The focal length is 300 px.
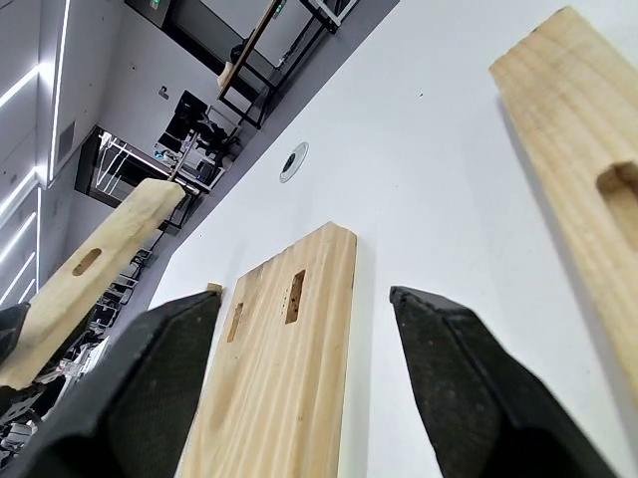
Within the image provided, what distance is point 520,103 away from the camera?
0.429 ft

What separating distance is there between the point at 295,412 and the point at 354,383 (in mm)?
33

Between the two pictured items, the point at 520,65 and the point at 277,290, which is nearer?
the point at 520,65

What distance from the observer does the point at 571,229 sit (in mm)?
94

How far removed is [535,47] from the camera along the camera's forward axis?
0.135 metres

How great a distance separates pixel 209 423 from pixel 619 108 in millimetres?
263

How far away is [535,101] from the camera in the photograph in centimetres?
12.4

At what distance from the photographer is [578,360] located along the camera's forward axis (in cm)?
9.2

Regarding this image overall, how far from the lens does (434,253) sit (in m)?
0.154

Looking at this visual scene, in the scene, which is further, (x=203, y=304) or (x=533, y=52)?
(x=533, y=52)

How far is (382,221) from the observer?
0.641 feet

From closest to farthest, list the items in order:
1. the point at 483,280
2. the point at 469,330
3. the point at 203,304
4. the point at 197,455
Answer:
the point at 469,330, the point at 203,304, the point at 483,280, the point at 197,455

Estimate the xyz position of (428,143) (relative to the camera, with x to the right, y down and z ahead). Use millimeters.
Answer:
(73, -78, 192)

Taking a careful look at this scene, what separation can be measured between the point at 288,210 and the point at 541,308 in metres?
0.266

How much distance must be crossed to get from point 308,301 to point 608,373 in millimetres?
128

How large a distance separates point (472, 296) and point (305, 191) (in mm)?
225

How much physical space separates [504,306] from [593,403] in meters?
0.041

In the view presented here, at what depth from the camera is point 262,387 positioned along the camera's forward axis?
17.4cm

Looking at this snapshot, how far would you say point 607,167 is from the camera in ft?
0.307

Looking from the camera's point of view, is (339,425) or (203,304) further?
(339,425)

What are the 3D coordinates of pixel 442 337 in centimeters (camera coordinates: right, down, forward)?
(2.9, 1.6, 6.8)

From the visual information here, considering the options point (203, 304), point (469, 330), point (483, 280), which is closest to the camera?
point (469, 330)

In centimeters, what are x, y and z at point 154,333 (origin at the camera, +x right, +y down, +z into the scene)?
(-3.4, 1.4, 6.5)
